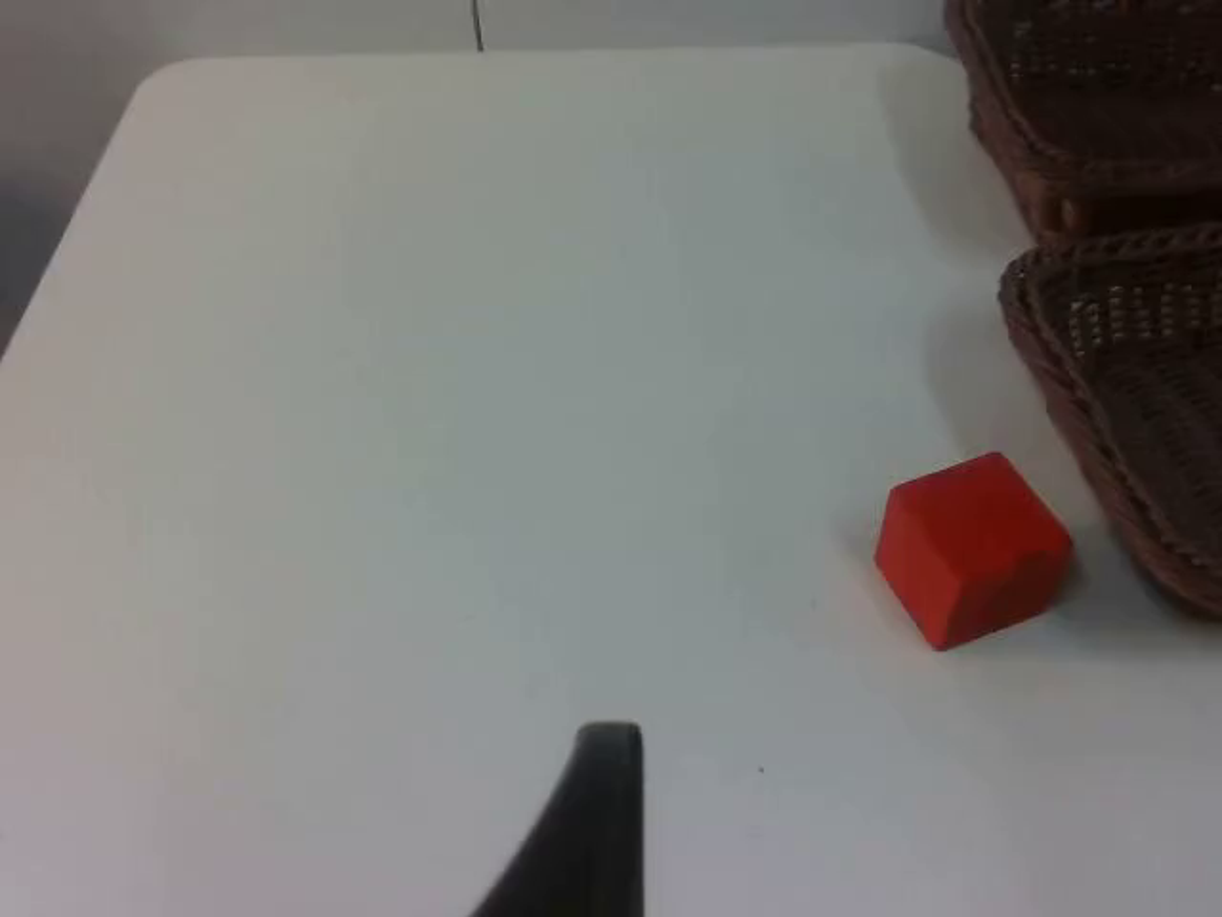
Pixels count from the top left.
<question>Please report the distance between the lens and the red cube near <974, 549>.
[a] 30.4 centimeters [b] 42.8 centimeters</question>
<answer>b</answer>
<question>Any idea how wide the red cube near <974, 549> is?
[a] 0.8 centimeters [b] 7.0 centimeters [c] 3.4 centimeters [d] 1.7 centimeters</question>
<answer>b</answer>
